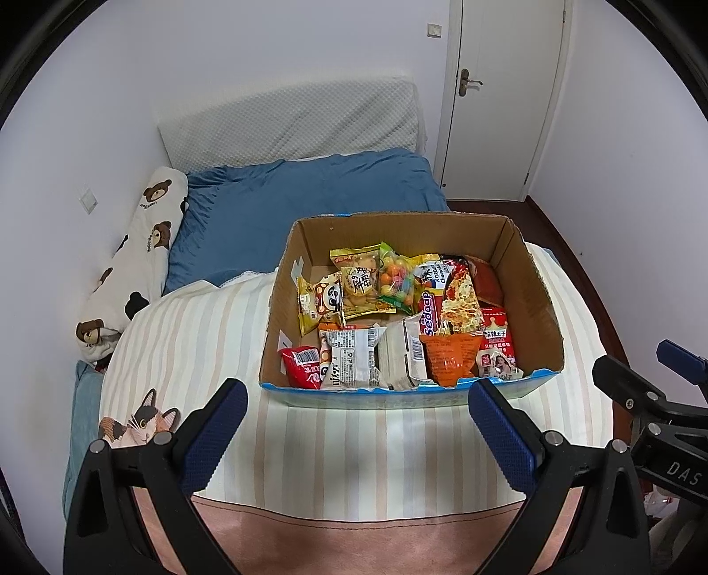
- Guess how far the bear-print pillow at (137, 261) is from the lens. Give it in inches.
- Close to 30 inches.
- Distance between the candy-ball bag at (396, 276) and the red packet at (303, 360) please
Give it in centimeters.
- Looks like 16 centimeters.
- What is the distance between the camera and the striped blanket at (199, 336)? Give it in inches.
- I'd say 14 inches.
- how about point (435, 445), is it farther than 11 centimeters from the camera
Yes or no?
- yes
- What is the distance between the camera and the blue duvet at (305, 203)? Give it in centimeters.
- Its depth is about 104 centimeters.
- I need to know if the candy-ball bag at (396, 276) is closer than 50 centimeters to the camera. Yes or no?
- yes
